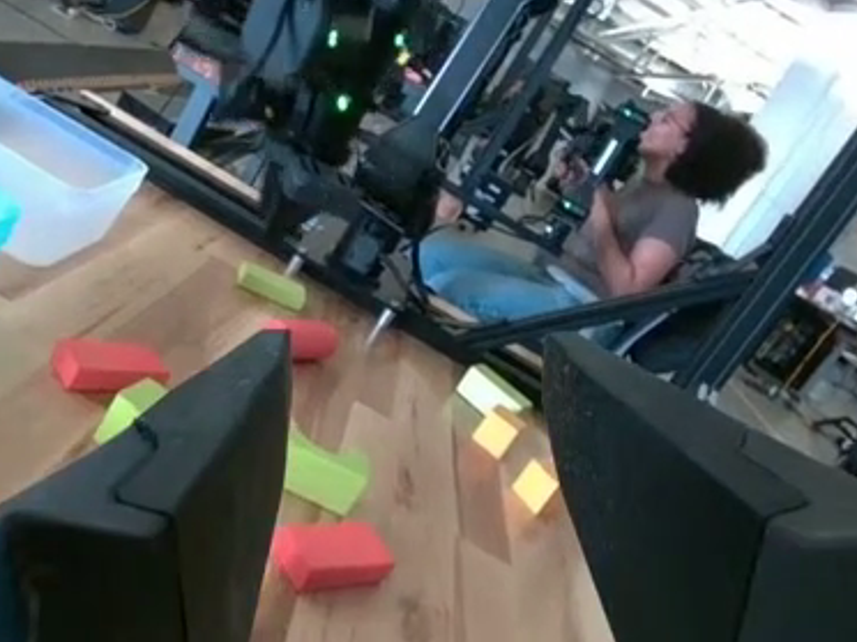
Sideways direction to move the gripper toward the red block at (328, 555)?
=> Left.
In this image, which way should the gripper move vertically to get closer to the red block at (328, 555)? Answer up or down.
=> Down.
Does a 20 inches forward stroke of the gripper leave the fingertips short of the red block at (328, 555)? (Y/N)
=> N.
